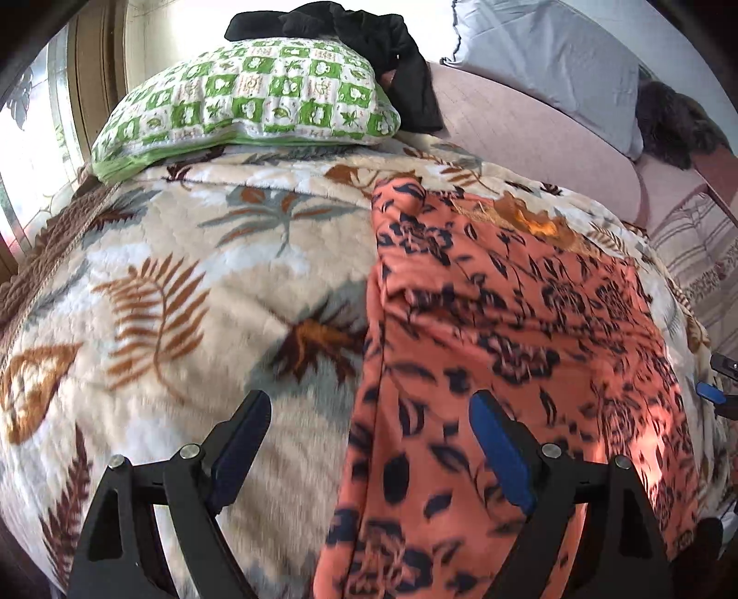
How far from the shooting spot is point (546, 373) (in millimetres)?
198

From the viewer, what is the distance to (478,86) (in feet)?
1.308

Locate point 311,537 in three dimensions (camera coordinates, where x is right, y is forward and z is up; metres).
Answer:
(-0.032, 0.122, -0.124)

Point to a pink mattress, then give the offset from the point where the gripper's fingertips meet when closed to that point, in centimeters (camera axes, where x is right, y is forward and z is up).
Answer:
[530,125], offset (33.6, 28.3, 43.2)

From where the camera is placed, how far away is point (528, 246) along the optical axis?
302 mm

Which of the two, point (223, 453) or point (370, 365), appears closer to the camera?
point (223, 453)

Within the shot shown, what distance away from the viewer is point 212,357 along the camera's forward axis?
0.176m

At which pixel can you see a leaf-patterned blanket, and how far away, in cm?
[184,285], 21.3 cm

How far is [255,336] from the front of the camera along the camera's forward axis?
19.2cm

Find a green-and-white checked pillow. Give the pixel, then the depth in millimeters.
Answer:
(249, 102), 274 millimeters

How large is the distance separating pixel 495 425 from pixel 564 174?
638mm

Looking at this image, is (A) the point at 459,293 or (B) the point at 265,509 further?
(A) the point at 459,293

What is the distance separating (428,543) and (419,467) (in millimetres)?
51

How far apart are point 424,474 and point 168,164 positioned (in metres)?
0.502

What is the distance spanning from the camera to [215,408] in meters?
0.150

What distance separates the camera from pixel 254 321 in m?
0.199

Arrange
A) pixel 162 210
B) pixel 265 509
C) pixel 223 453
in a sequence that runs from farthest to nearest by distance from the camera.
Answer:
1. pixel 162 210
2. pixel 265 509
3. pixel 223 453

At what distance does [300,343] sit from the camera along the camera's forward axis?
0.645ft

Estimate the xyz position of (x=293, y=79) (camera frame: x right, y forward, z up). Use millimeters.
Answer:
(-102, 275, 324)

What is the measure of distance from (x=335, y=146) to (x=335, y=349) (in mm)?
368

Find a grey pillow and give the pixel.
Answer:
(553, 50)
